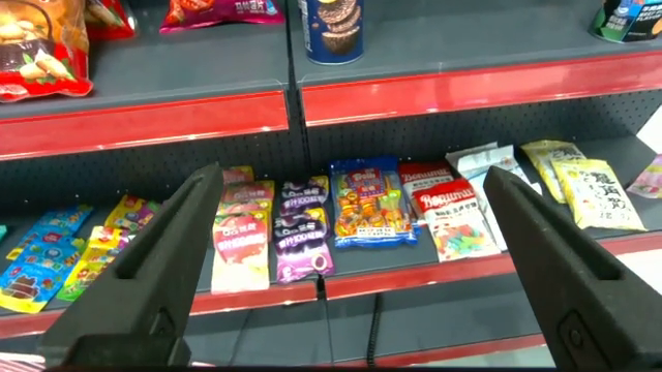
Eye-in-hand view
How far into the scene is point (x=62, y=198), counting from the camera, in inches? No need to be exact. 33 inches
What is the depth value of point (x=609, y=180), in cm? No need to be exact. 78 centimetres
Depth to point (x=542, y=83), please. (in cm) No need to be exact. 37 centimetres
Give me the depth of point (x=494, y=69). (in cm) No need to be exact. 36 centimetres
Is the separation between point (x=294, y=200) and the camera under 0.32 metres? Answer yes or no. no
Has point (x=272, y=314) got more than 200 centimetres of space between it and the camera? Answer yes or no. no
